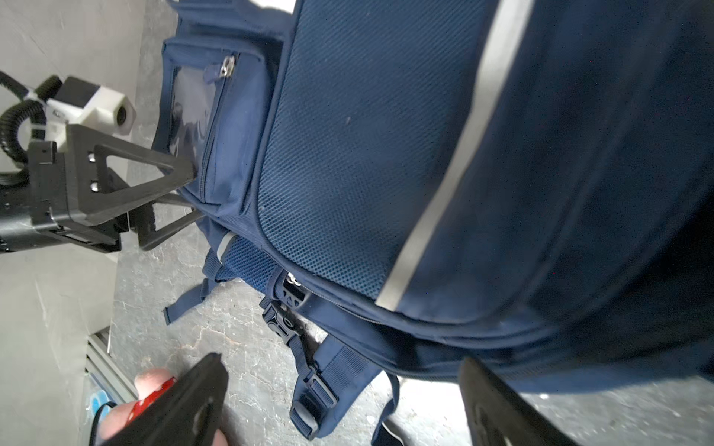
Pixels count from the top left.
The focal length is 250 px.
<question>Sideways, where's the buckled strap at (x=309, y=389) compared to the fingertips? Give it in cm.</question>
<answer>3.3cm left</answer>
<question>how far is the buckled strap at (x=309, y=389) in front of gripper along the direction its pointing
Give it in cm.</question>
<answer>9.3cm</answer>
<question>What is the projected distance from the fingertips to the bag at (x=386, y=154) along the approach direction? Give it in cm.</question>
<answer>6.9cm</answer>
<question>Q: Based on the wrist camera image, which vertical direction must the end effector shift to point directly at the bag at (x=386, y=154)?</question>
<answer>up</answer>
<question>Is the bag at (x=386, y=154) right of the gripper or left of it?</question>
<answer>right</answer>
